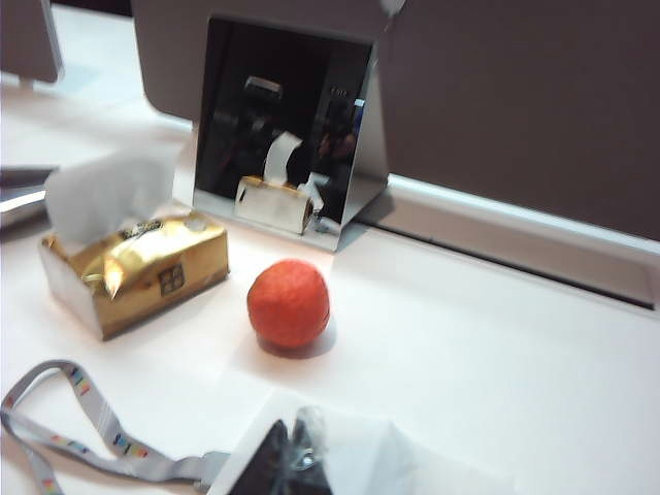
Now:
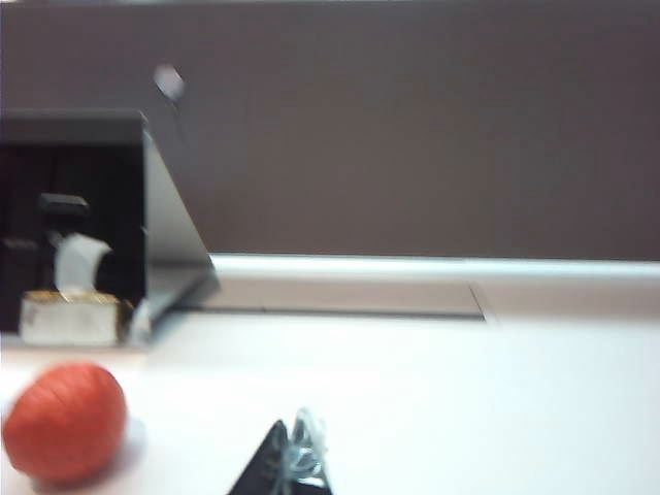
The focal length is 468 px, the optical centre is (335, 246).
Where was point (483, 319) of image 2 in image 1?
[652, 309]
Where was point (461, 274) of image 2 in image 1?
[638, 253]
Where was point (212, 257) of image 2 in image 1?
[391, 176]
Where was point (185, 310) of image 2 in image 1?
[364, 223]
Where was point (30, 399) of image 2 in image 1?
[271, 282]
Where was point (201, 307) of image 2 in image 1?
[377, 224]
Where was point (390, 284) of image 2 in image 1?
[558, 244]
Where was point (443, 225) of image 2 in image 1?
[638, 199]
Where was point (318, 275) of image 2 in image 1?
[485, 217]
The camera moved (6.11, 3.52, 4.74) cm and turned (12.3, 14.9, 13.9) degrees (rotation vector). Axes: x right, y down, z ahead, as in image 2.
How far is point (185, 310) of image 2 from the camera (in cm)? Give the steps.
In image 1: (364, 223)
Lens distortion: small
Corrected for the turn = (364, 223) rotated by (-12.3, -14.9, -13.9) degrees = (247, 333)
Shift in x = 247 - 185 = 62 px
Pixels from centre = 247 - 335 = -88 px
Depth = (focal length * move right - pixels from centre * move ahead) / shift = (468 * 6.11 - (-88) * 4.74) / 62 = (2859.48 - (-417.12)) / 62 = 3276.6 / 62 = 52.8 cm
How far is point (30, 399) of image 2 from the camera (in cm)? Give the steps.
In image 1: (271, 282)
Lens distortion: small
Corrected for the turn = (271, 282) rotated by (-12.3, -14.9, -13.9) degrees = (159, 425)
Shift in x = 159 - 30 = 129 px
Pixels from centre = 159 - 335 = -176 px
Depth = (focal length * move right - pixels from centre * move ahead) / shift = (468 * 6.11 - (-176) * 4.74) / 129 = (2859.48 - (-834.24)) / 129 = 3693.72 / 129 = 28.6 cm
